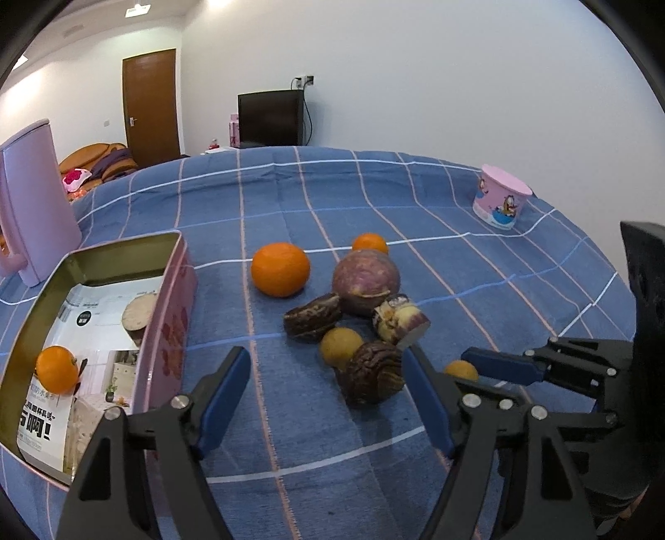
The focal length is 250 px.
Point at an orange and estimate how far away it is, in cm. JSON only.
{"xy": [280, 267], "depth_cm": 18.2}
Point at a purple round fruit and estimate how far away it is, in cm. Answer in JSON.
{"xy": [365, 276], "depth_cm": 16.4}
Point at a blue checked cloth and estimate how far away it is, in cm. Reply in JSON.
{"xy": [301, 465], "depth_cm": 10.5}
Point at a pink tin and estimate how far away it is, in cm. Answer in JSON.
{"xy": [502, 194], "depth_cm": 31.1}
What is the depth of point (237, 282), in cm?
20.6
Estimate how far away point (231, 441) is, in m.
0.111
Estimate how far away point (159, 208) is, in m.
0.289
